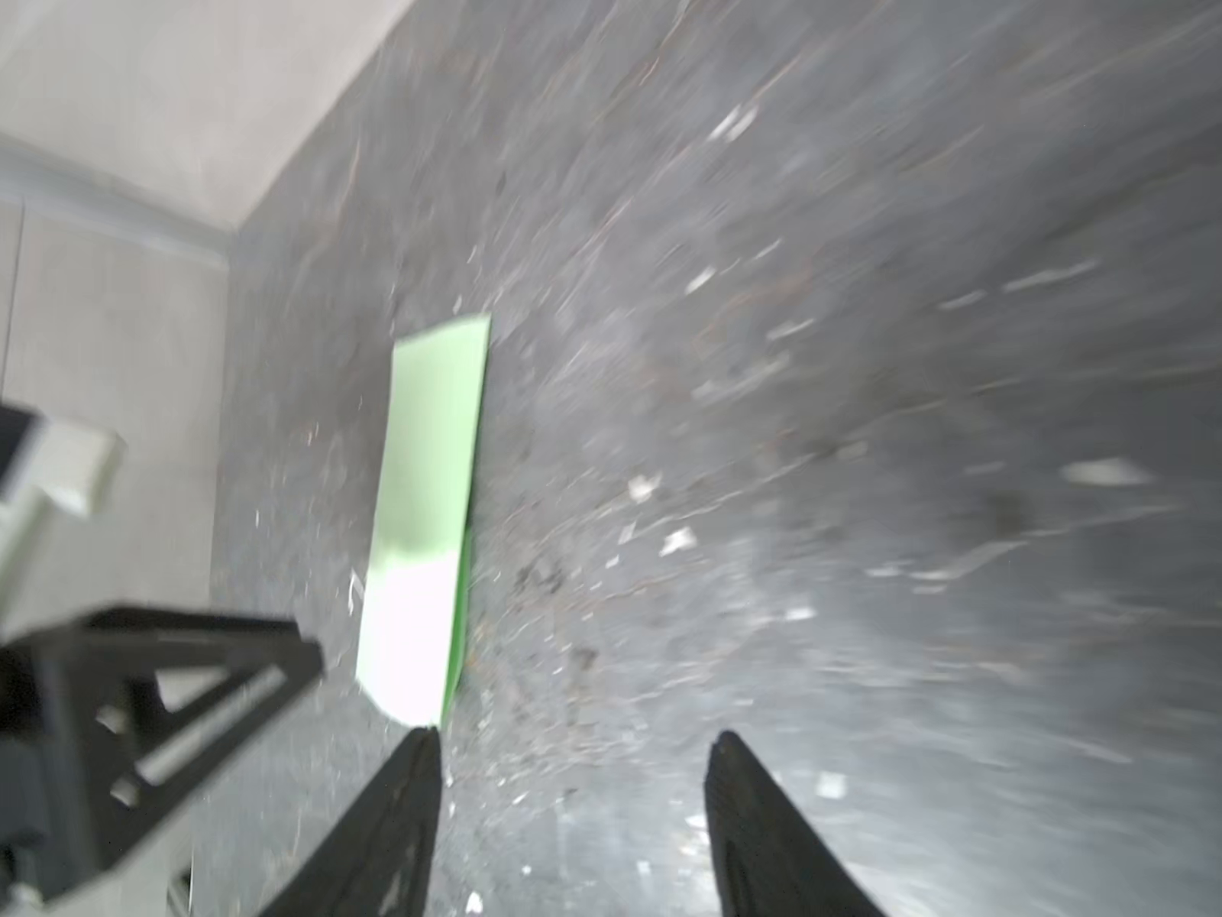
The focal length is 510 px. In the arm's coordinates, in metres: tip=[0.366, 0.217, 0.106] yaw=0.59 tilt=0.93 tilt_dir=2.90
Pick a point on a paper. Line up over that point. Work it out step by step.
Paper: pixel (427, 490)
Spot straight below the gripper: (766, 667)
Gap right in the image ≈ -0.192 m
Gap up in the image ≈ 0.067 m
Image right, in the arm's axes = (cos(yaw), sin(yaw)) = (cos(0.59), sin(0.59)) = (0.831, 0.556)
Image up, in the arm's axes = (-sin(yaw), cos(yaw)) = (-0.556, 0.831)
Move = gap right × image right + gap up × image up = -0.192 × (0.831, 0.556) + 0.067 × (-0.556, 0.831) = (-0.197, -0.051) m
New position = tip + move = (0.366, 0.217) + (-0.197, -0.051) = (0.169, 0.166) m
Length of the move = √((-0.197)² + (-0.051)²) = 0.203 m
Lined up before moving (within 0.02 m)? 0.203 ≥ 0.02, so no
